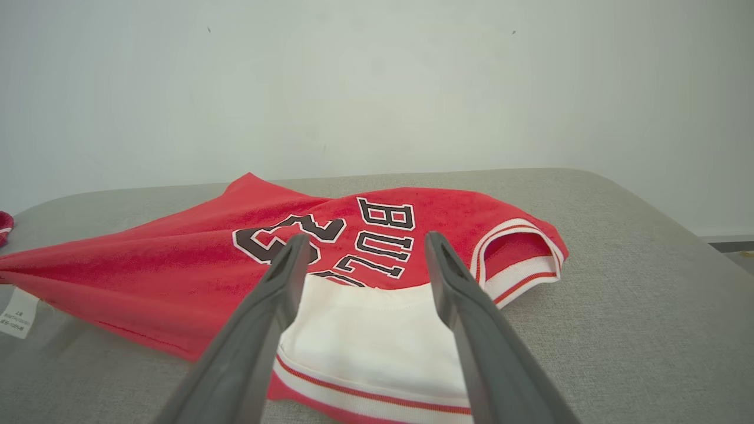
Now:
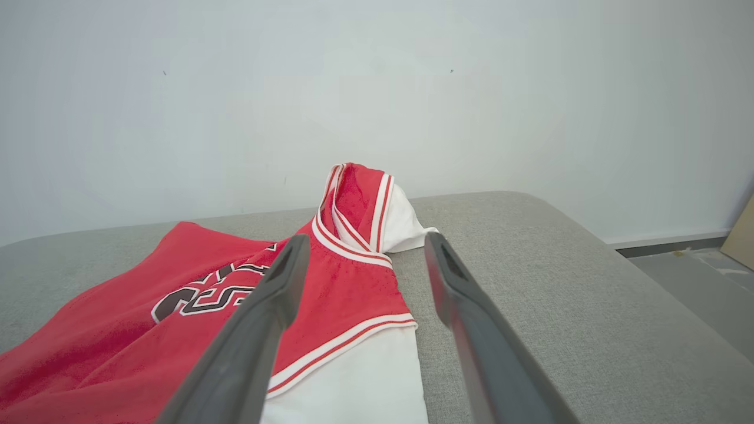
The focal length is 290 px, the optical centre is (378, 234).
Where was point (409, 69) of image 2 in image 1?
[467, 29]
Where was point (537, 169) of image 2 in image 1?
[600, 149]
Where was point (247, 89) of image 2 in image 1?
[294, 49]
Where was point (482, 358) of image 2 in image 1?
on the gripper
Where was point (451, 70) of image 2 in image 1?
[514, 32]
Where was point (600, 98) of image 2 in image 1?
[680, 71]
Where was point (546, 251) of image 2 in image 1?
[625, 231]
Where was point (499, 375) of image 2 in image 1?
on the gripper
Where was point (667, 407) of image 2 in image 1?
out of view
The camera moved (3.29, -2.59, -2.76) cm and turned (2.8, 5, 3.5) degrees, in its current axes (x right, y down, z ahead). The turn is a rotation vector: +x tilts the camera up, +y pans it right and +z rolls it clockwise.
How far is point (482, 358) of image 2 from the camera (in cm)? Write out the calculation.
Same point in image 1: it moves with the camera, so can't triangulate
Estimated depth ~ 6.7 cm
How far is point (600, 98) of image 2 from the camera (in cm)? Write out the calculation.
Same point in image 1: (680, 71)
Lens distortion: too large to triangulate
Estimated depth ~ 63.1 cm
